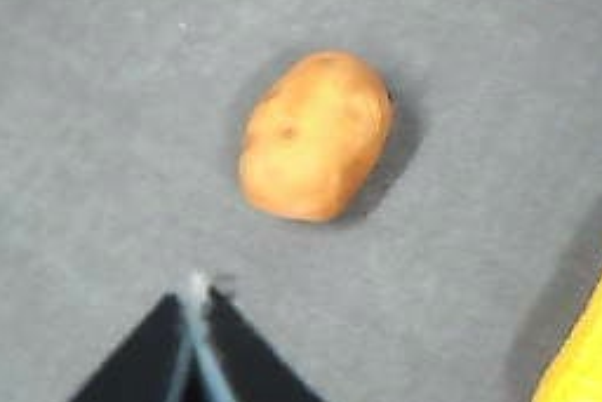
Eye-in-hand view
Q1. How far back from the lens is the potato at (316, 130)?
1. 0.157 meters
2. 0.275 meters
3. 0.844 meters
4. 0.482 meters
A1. 4

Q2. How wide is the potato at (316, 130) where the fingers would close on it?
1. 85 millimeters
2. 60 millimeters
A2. 2

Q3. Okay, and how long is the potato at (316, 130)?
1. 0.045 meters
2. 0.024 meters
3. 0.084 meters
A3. 3

